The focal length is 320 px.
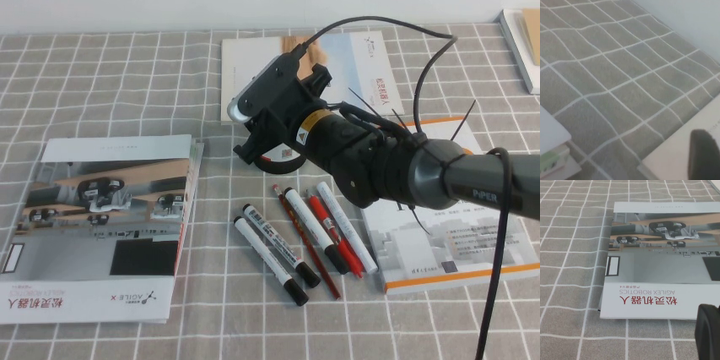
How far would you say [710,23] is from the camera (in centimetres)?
44.0

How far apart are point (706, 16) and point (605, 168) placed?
0.938 feet

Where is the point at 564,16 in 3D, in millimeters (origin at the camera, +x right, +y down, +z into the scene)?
(-77, -87, 378)

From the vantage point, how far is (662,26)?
46.7cm

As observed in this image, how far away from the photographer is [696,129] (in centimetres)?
30.7

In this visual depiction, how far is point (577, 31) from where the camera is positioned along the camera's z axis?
14.29 inches

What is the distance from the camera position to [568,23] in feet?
1.21

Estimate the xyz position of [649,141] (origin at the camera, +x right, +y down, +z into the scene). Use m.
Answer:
(0.016, 0.044, 0.274)

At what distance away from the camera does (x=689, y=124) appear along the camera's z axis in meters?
0.31

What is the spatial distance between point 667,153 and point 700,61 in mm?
191

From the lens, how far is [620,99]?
0.30 metres

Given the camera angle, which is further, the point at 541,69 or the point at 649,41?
the point at 649,41

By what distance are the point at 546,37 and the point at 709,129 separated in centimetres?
18.9

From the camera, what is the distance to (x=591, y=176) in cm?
22.6

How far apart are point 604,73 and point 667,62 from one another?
9.8 centimetres

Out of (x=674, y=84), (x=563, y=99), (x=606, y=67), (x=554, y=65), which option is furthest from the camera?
(x=674, y=84)

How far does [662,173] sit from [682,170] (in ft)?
0.07

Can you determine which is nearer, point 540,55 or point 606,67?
point 540,55

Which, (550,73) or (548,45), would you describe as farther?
(548,45)

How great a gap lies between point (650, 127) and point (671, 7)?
0.791ft

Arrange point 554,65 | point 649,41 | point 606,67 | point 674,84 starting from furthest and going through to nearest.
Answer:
point 649,41, point 674,84, point 606,67, point 554,65

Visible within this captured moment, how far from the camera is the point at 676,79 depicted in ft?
1.20

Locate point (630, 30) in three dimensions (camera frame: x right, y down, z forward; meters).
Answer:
(0.001, -0.078, 0.419)
